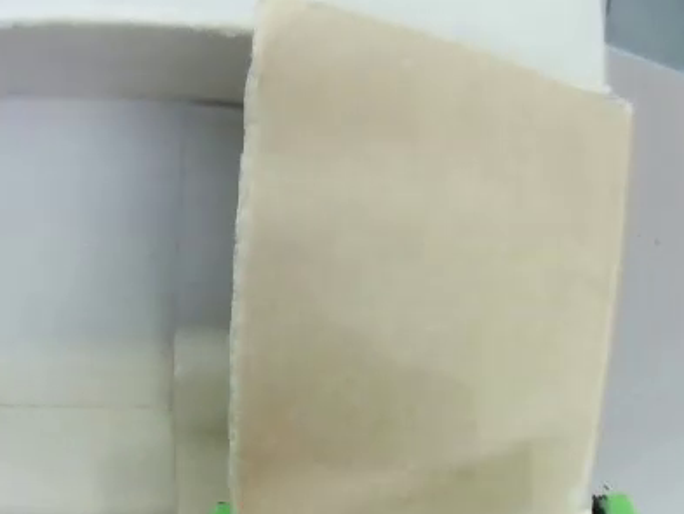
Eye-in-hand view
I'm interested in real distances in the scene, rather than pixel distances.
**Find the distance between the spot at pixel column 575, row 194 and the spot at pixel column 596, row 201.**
0.9 cm

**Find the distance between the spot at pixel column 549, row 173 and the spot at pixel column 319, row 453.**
8.8 cm

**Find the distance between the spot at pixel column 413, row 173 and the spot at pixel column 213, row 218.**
12.8 cm

